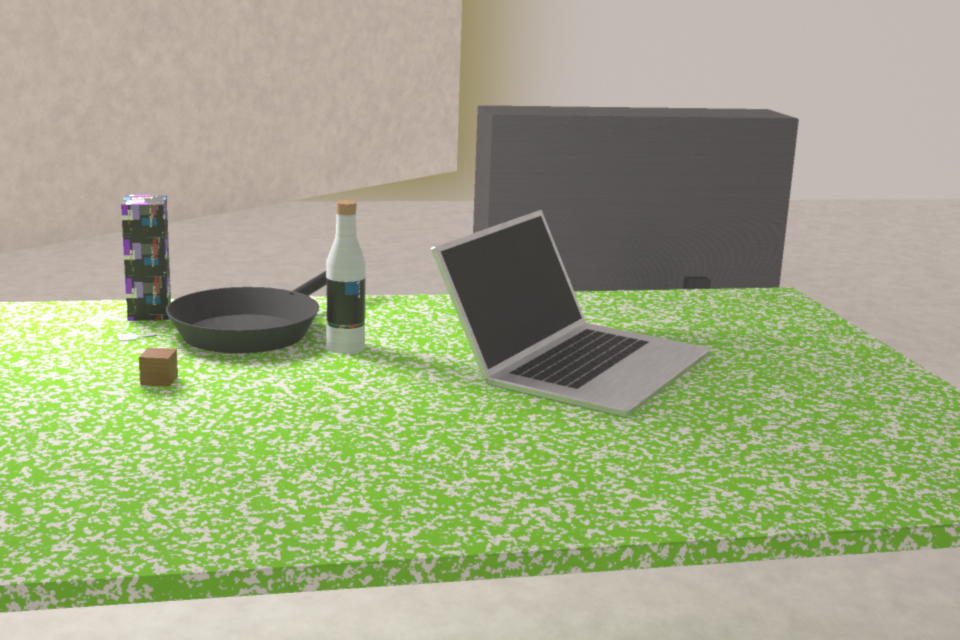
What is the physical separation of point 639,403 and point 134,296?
2.786 ft

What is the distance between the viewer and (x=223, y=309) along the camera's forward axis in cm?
197.6

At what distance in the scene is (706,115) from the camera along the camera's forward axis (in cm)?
327.9

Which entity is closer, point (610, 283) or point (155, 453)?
point (155, 453)

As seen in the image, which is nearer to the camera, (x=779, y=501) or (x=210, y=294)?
(x=779, y=501)

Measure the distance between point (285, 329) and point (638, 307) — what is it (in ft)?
2.18

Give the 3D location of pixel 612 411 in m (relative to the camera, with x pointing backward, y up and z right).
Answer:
(-1.622, -0.125, 0.181)

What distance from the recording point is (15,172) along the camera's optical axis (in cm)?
513.7

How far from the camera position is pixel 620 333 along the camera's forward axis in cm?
193.8

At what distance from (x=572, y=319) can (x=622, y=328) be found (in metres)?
0.10

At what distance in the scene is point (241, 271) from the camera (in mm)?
5027

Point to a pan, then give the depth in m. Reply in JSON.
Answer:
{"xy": [246, 315], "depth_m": 1.982}

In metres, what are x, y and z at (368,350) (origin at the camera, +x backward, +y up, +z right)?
(-1.846, -0.047, -0.174)

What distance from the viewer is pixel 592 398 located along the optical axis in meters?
1.65

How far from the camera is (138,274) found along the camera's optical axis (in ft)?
6.31

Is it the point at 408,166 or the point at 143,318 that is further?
the point at 408,166

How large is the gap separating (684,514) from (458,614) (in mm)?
1251

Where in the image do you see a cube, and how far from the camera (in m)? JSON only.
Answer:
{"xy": [158, 367], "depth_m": 1.656}

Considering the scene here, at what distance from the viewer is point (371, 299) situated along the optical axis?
211.4 centimetres
